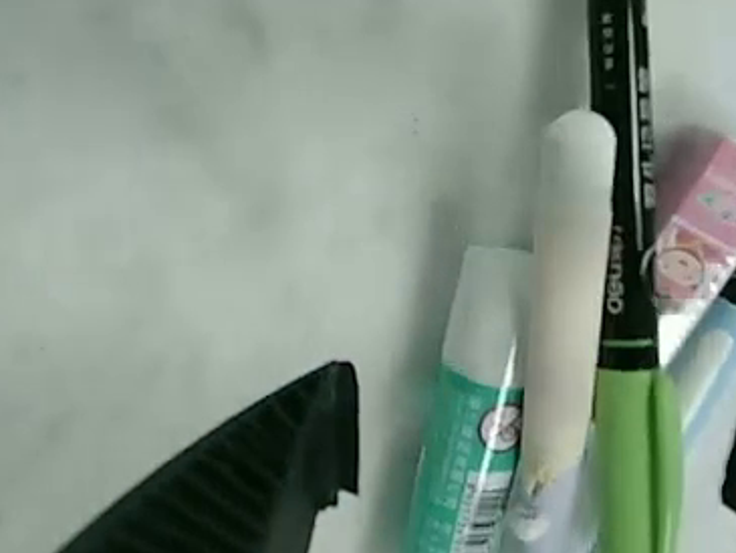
How far does the camera sit from the spot at pixel (614, 461)? (Unit: millimetres) A rough figure will do.
176

Tell which is farther away: the spot at pixel (370, 547) or the spot at pixel (394, 132).
spot at pixel (370, 547)

Less than 390 mm between the lens and the spot at pixel (666, 192)? True or false?
true

distance from camera to the spot at pixel (430, 184)? (Unit: millimetres) A rough figure will do.
179

